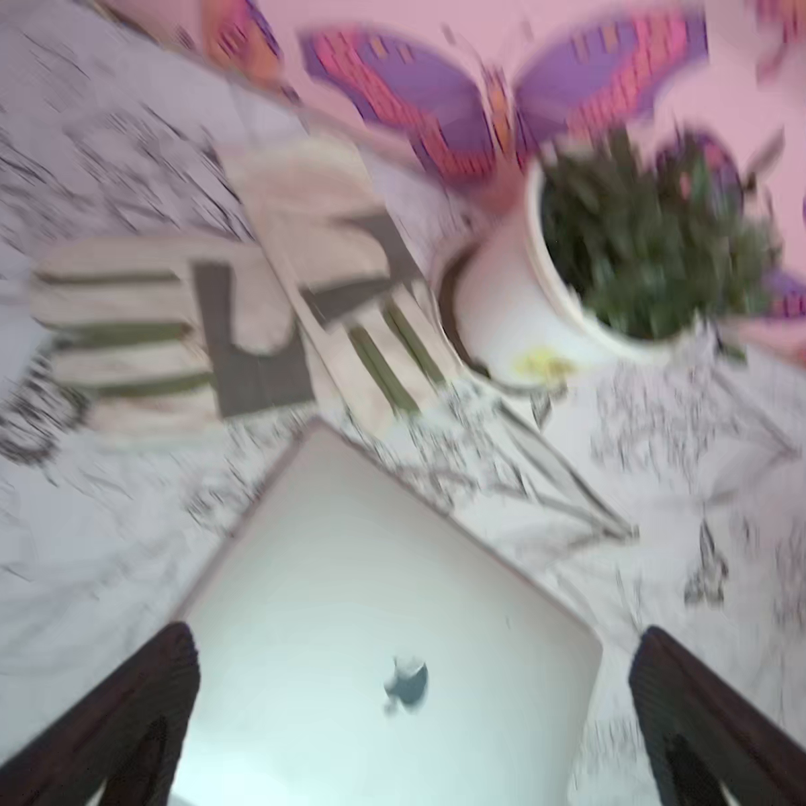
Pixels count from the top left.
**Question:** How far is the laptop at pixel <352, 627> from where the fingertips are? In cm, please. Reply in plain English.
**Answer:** 24.6 cm in a straight line.

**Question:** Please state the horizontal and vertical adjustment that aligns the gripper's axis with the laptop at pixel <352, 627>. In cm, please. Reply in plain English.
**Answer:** Move the gripper 4.5 cm left and 18.9 cm down.

